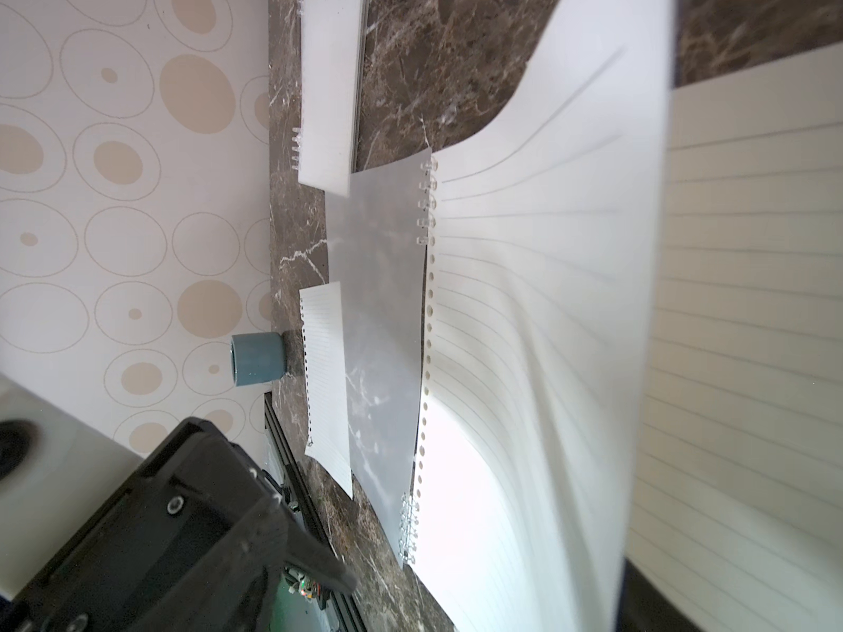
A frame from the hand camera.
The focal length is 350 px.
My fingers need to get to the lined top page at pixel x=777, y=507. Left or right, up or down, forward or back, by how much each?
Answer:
Right: 9.6 cm / up: 0.3 cm / forward: 0.0 cm.
